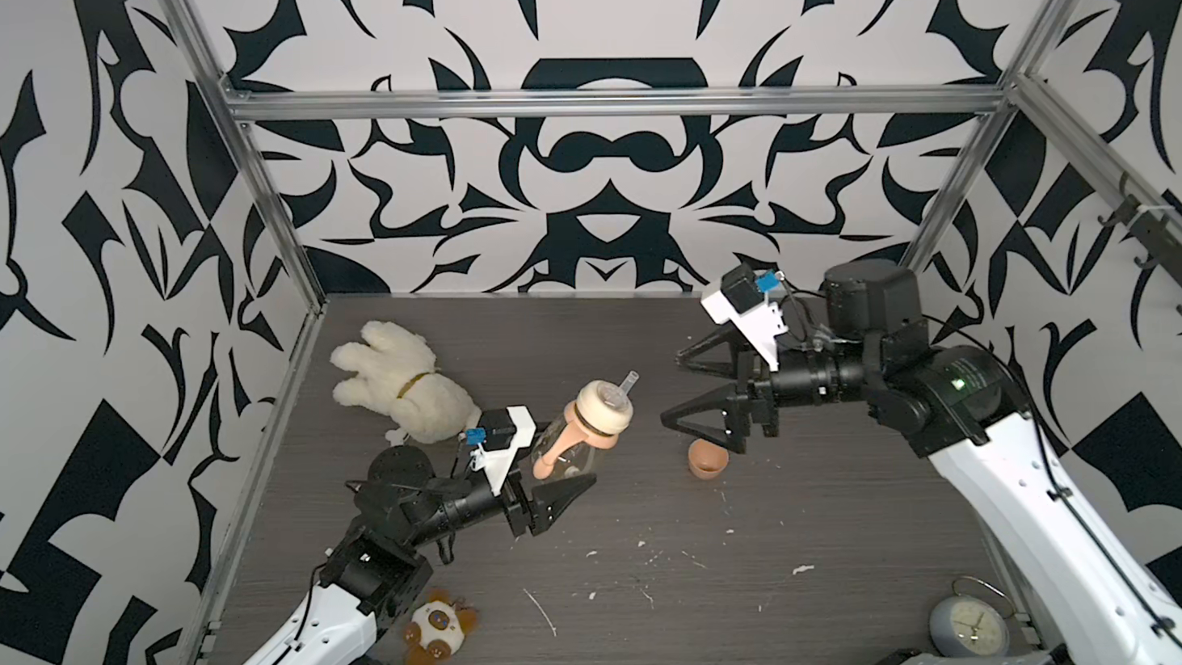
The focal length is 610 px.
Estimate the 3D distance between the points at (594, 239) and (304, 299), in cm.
60.1
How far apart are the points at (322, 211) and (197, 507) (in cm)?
54.1
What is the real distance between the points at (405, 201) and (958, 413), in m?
0.940
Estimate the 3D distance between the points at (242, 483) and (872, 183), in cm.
120.1
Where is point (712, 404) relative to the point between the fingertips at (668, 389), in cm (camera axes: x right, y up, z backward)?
2.7, -0.9, 7.5
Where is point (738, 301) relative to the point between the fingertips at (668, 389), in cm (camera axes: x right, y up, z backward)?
4.9, 8.0, 7.9
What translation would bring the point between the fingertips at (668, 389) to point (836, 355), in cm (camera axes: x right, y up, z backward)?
13.9, 3.4, 6.5
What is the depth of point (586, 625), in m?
0.844
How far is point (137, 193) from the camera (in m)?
0.786
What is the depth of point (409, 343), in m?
1.052
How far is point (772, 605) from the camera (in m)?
0.854
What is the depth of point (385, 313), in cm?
125.6
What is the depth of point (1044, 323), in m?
0.876
